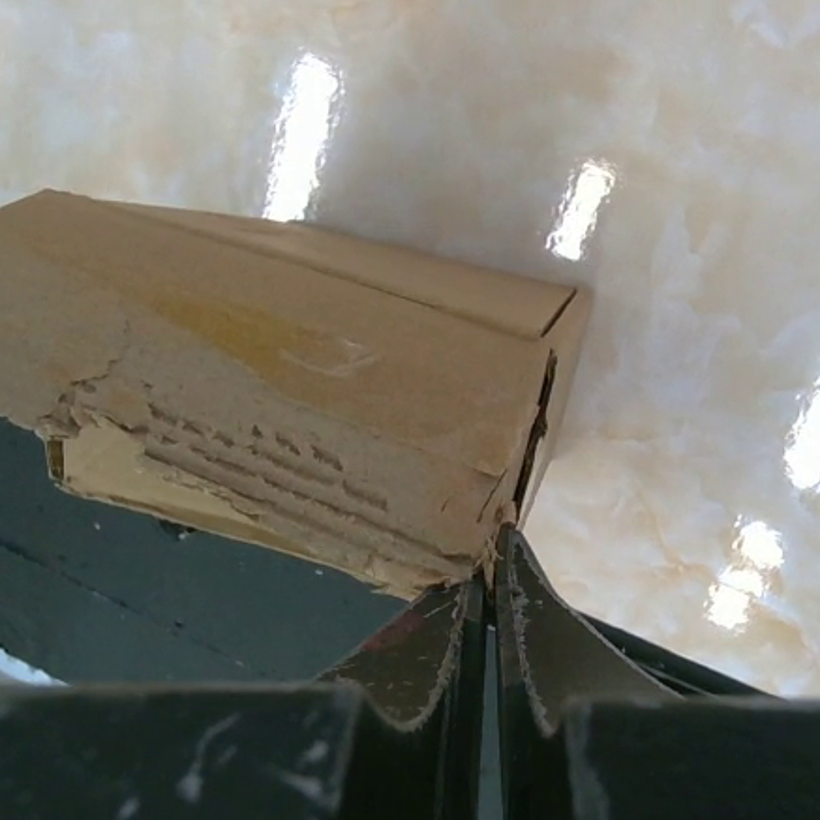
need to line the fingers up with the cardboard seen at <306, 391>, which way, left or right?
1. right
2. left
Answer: 2.
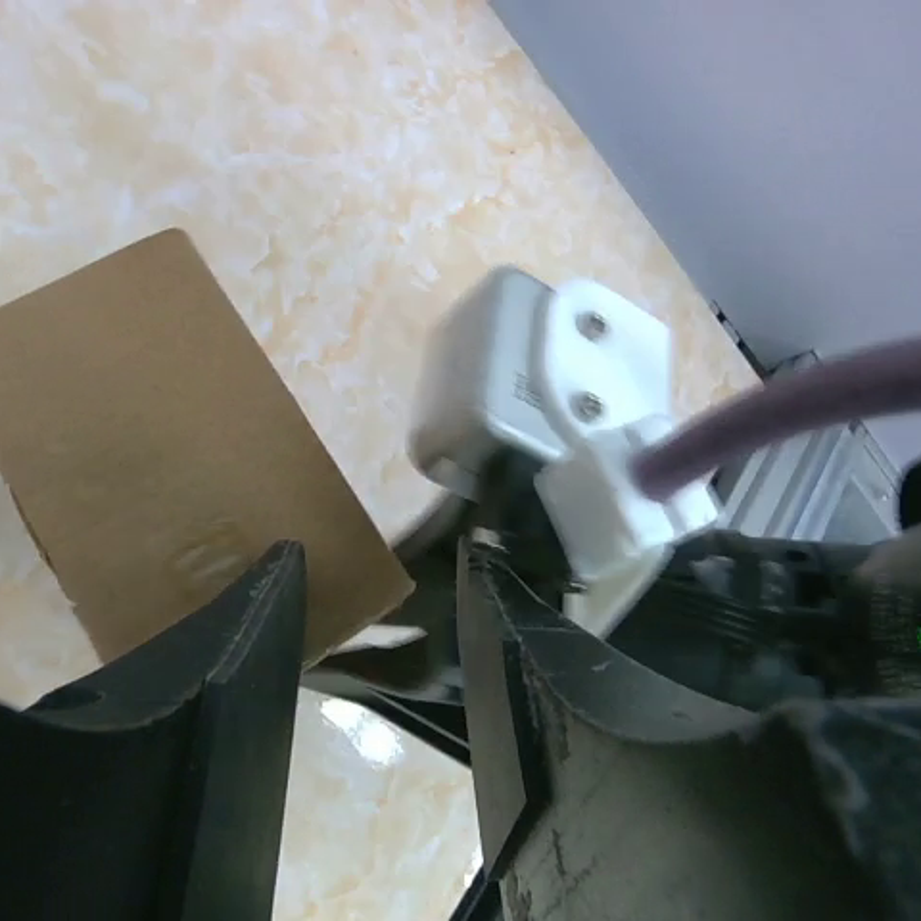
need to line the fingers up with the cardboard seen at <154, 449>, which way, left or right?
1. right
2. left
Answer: 2.
